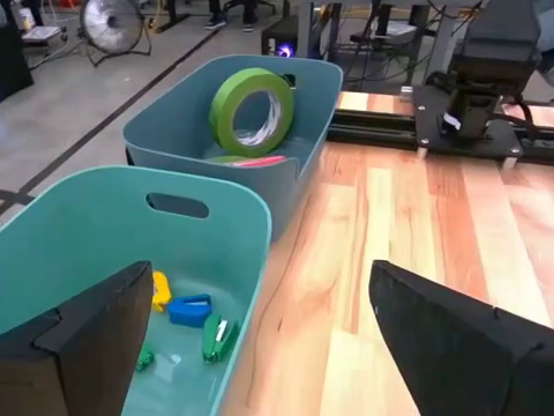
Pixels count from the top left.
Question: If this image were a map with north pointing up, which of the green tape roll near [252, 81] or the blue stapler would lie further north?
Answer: The green tape roll

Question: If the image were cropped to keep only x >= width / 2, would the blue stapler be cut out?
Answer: Yes

